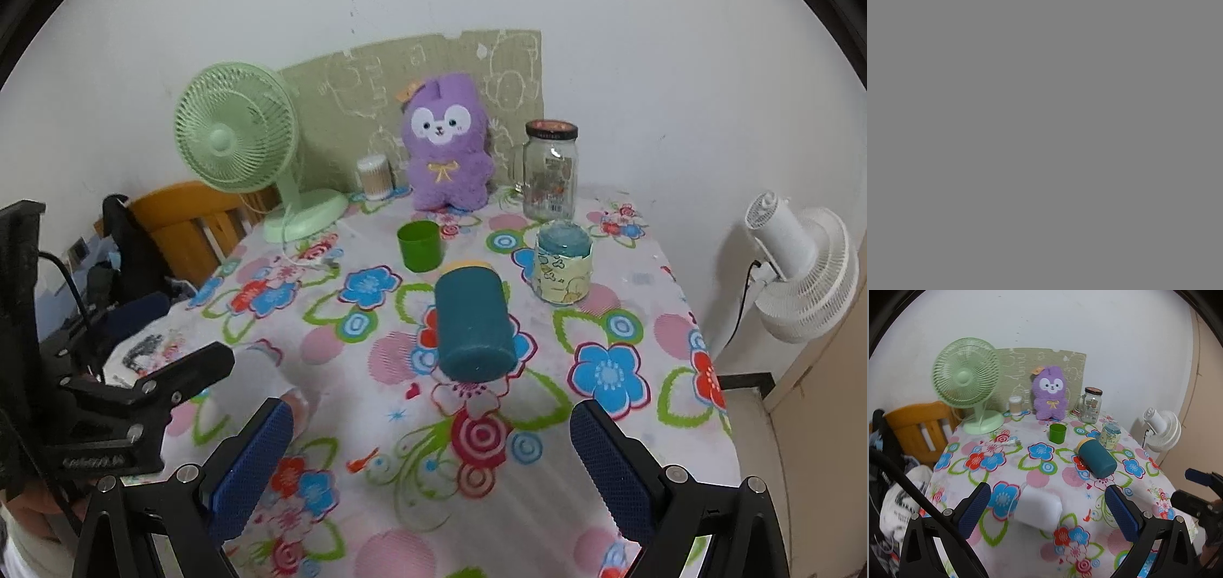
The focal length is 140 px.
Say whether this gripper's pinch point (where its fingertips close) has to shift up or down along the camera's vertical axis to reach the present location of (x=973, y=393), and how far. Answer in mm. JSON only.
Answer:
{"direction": "up", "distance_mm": 181}

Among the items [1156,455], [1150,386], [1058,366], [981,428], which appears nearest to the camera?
[981,428]

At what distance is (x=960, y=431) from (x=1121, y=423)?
2.880 feet

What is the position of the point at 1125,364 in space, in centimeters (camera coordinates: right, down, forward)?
(41.9, -42.2, 54.5)

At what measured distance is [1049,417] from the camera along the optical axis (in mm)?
542

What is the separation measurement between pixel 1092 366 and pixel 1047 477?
0.540 metres

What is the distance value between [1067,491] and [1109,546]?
0.508 ft

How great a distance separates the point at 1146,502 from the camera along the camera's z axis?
253mm

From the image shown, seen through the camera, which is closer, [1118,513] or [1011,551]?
[1118,513]

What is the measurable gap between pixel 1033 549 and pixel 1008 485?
153 millimetres

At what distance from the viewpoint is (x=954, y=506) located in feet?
0.738

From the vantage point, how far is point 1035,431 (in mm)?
473

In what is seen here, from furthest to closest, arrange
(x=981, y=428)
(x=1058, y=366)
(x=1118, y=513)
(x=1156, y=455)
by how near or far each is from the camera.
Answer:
(x=1156, y=455)
(x=1058, y=366)
(x=981, y=428)
(x=1118, y=513)

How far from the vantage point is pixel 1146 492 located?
274 mm

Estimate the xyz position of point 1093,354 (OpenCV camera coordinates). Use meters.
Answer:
(0.215, -0.412, 0.501)

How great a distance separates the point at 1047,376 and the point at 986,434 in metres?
0.315

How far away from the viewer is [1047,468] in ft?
1.121

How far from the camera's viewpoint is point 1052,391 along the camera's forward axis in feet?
1.610

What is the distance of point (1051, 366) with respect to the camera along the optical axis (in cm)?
49.8

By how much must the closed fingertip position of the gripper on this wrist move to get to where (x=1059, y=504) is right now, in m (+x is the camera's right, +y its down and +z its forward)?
(0.020, 0.060, 0.070)

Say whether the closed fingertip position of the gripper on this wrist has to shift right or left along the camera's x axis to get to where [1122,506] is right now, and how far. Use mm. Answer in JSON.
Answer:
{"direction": "right", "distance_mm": 53}

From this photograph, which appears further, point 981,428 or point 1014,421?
point 1014,421

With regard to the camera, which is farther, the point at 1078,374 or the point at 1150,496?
the point at 1078,374

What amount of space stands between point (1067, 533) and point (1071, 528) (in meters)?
0.014

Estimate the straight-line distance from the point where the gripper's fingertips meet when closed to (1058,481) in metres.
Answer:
0.188

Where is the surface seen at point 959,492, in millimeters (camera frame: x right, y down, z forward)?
(-205, 112, 255)

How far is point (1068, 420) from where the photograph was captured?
1.841 feet
